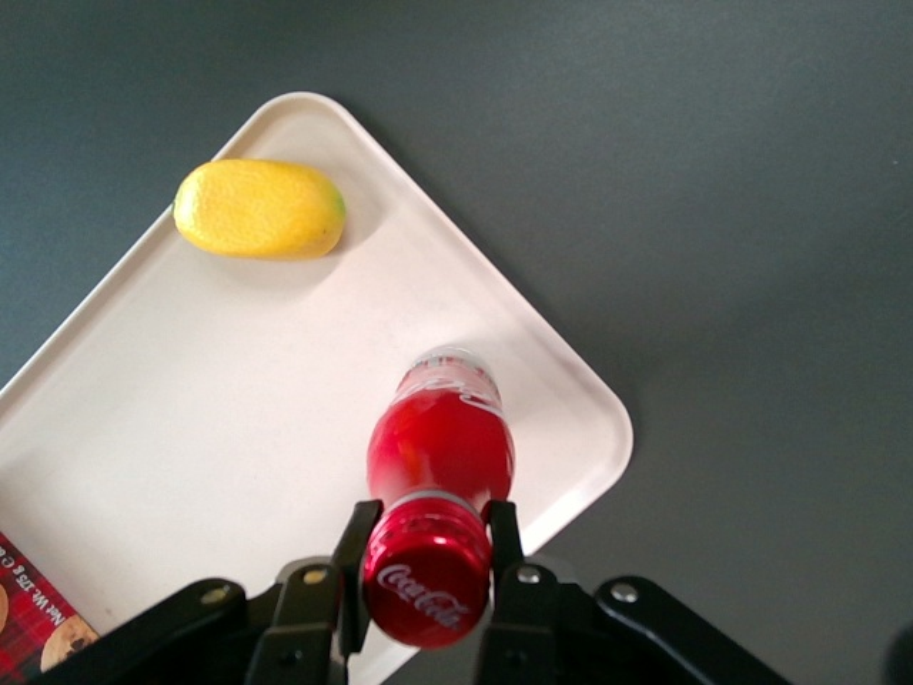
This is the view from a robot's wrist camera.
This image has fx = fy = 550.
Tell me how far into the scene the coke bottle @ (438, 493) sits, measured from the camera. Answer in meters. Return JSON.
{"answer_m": 0.125}

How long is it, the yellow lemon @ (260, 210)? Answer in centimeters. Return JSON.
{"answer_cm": 8.0}

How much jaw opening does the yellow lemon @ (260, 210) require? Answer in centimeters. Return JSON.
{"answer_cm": 4.5}

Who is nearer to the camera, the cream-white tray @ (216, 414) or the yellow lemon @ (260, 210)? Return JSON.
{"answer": "yellow lemon"}

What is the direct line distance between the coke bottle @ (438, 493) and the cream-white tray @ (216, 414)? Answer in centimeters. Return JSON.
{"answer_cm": 22.7}

